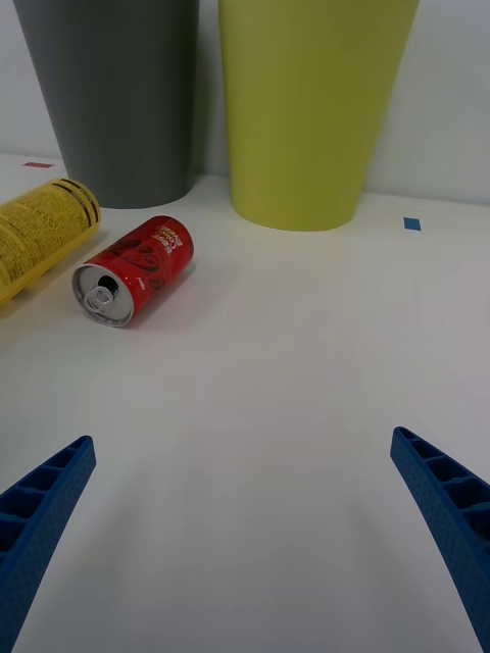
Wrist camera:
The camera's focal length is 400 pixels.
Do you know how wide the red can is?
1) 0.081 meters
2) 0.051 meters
2
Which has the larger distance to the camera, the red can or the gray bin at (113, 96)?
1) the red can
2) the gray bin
2
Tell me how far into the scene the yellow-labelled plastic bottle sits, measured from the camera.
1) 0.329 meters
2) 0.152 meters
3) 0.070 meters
1
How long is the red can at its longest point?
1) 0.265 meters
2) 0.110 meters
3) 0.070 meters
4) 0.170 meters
2
